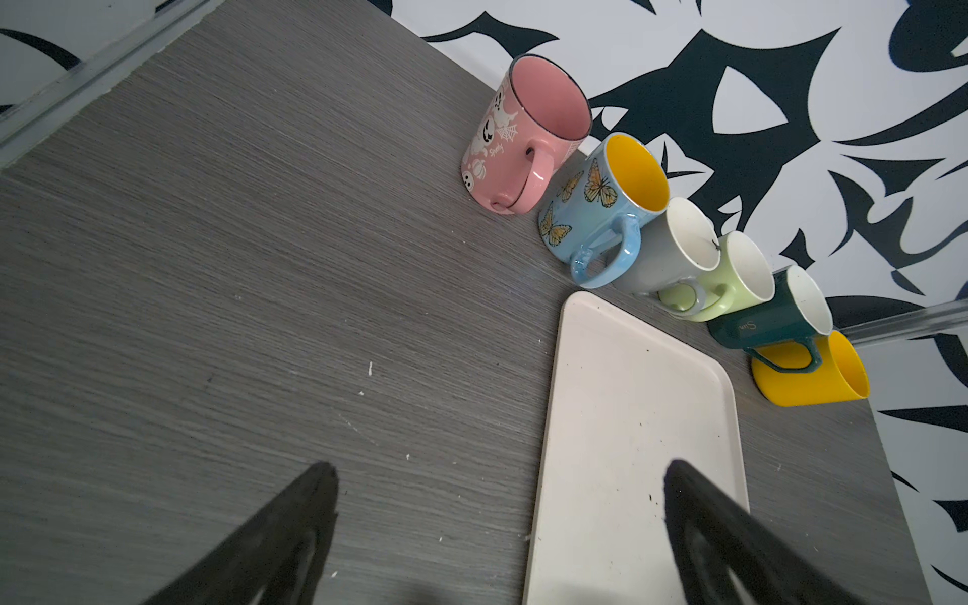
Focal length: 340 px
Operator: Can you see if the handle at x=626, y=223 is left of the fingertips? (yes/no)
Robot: no
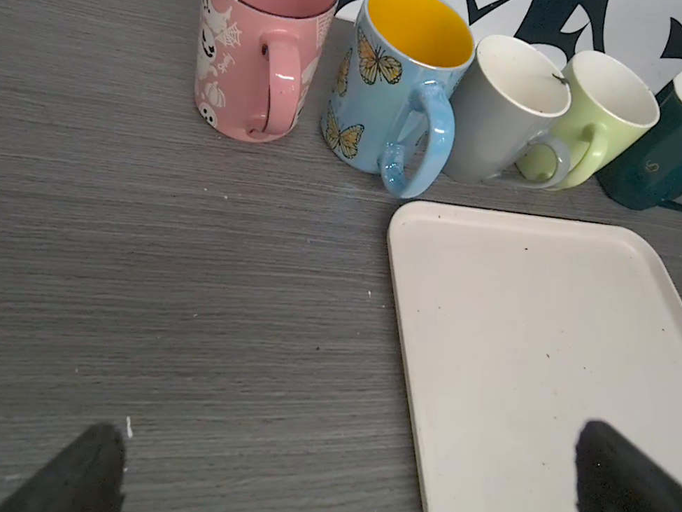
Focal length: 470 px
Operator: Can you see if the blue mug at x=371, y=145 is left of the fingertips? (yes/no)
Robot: no
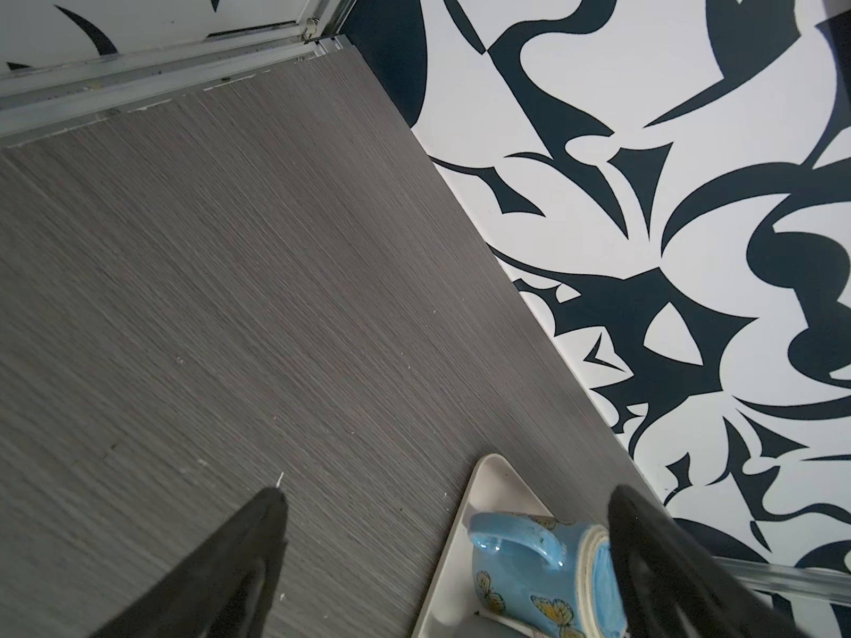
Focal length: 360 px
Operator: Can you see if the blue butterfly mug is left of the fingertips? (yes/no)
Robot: no
